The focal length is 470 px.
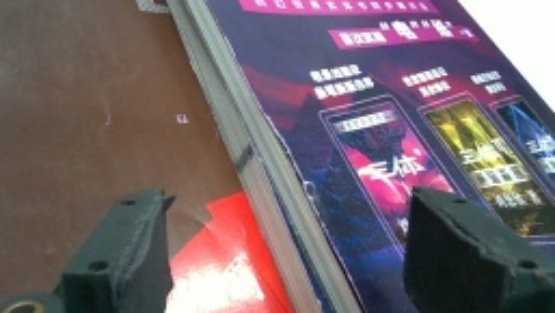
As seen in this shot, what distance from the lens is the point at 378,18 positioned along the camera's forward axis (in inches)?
7.79

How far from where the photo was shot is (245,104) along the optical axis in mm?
129

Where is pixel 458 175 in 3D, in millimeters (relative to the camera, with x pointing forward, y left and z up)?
(153, -57, -6)

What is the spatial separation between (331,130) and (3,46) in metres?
0.092

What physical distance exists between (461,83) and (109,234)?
16.4 cm

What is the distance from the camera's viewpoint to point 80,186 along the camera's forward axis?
0.107m

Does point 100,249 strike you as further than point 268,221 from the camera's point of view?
No

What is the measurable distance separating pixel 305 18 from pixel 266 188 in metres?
0.077

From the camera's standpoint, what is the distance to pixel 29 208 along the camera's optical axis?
0.098 meters

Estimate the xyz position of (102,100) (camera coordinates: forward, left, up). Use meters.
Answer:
(0.126, 0.048, 0.015)

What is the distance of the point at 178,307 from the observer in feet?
0.327

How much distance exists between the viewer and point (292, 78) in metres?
0.144

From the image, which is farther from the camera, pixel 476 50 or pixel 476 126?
pixel 476 50

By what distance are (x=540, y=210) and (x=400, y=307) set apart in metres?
0.083

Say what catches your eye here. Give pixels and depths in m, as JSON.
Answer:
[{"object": "purple cover", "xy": [398, 145], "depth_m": 0.148}, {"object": "brown cover", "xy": [42, 113], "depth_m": 0.115}]

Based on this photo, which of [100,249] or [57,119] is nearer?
[100,249]

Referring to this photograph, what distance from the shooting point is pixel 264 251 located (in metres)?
0.118

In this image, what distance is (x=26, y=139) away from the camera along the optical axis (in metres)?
0.108
